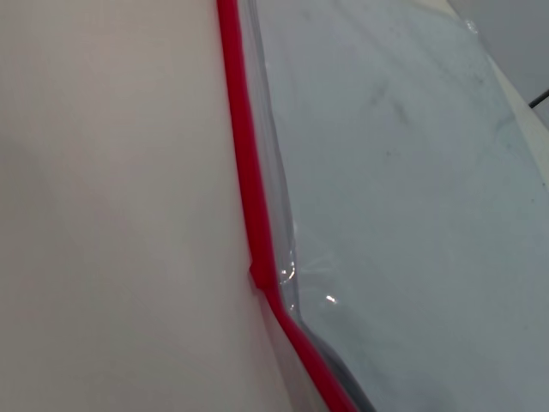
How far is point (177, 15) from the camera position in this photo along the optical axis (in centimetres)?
25.6

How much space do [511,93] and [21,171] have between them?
14.01 inches

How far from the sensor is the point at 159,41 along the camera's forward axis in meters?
0.24

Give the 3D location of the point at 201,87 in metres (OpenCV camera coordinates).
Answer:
(-0.037, -0.056, 0.243)

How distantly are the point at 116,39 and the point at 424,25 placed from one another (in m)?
0.24

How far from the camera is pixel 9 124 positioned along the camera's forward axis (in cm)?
18.8

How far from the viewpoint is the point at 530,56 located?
15.77 inches

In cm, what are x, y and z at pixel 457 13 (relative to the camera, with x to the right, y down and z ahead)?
(14.4, -15.7, 42.5)

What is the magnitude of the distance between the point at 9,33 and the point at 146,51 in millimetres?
55

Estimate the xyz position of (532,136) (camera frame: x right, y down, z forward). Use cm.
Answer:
(18.9, -5.3, 39.4)

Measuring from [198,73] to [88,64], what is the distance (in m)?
0.05

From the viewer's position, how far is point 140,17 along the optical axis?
0.24m

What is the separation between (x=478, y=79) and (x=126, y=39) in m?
0.26

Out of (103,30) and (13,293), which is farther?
(103,30)

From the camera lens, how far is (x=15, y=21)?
0.21 meters

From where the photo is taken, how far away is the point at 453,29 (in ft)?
1.33

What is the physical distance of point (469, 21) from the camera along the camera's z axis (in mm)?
422

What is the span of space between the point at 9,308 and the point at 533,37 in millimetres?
393

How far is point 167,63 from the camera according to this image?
23.9 cm
